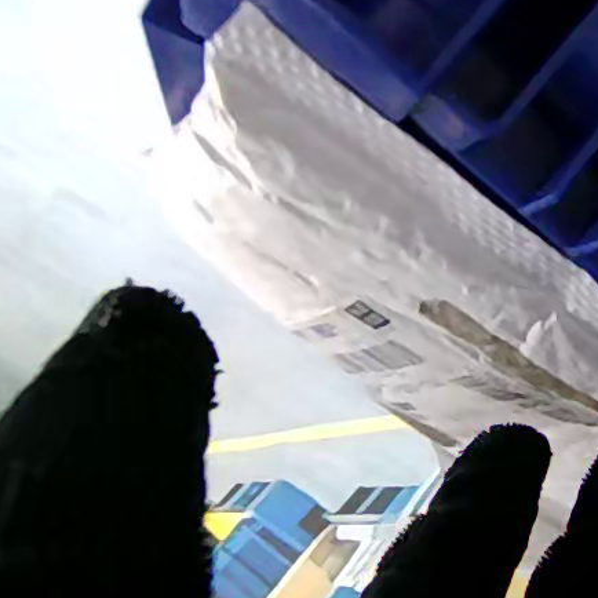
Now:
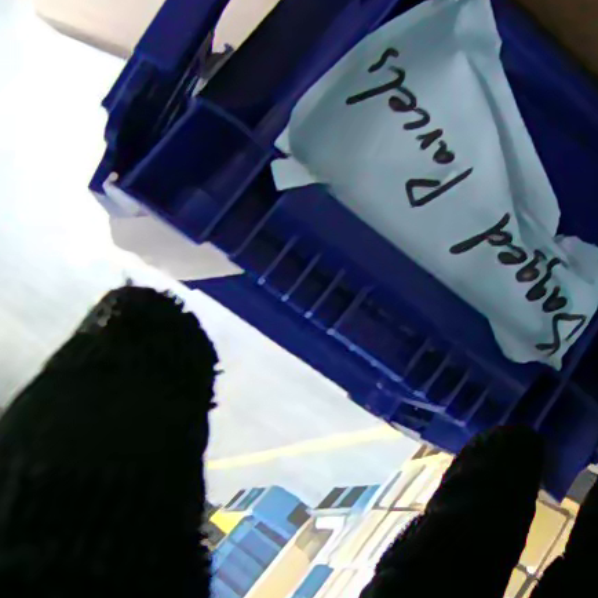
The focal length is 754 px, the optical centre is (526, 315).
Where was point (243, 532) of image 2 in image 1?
[241, 540]
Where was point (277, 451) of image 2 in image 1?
[284, 435]
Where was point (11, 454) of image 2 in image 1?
on the gripper
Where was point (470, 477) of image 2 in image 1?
on the gripper
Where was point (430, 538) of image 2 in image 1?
on the gripper
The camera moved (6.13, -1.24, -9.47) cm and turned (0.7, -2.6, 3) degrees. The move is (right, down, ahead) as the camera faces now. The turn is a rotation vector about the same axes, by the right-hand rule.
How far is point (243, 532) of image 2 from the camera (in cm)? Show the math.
Match in image 1: (241, 540)
Lens distortion: small
Corrected for the turn = (241, 540) rotated by (-0.7, 2.6, -3) degrees = (291, 560)
Shift in x = 291 - 243 = 48 px
Pixels from centre = 291 - 526 = -235 px
Depth = (focal length × move right - pixels from centre × move ahead) / shift = (754 × 6.13 - (-235) × (-9.47)) / 48 = (4622.02 - 2225.45) / 48 = 2396.57 / 48 = 49.9 cm
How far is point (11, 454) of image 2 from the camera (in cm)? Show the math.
Match in image 1: it moves with the camera, so can't triangulate
Estimated depth ≈ 6.9 cm
